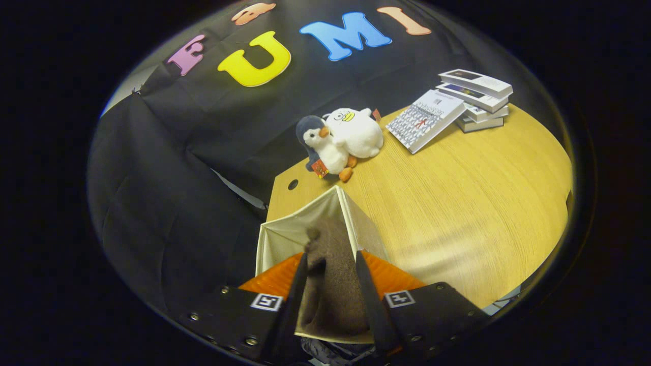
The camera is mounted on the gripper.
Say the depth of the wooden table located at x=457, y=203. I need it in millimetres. 272 mm
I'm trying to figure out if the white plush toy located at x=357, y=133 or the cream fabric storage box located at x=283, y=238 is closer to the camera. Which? The cream fabric storage box
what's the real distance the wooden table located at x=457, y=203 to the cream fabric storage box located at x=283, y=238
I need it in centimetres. 36.7 cm
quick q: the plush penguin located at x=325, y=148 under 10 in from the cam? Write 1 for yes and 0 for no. 0
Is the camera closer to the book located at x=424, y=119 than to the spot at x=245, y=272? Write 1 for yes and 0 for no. 1
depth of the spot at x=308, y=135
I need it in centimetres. 41.0 cm
